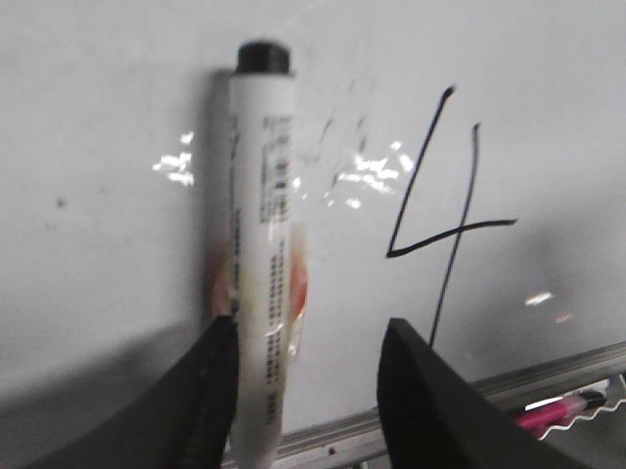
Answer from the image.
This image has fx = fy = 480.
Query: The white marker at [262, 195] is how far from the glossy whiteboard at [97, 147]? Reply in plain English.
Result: Estimated: 42 mm.
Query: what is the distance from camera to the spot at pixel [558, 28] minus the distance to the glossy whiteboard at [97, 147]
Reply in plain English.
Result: About 69 mm further away.
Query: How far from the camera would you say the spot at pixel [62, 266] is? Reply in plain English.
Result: Approximately 123 mm.
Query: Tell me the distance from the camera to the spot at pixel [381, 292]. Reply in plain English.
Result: Approximately 183 mm.
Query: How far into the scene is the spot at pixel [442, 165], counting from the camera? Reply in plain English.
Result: I'd estimate 180 mm.
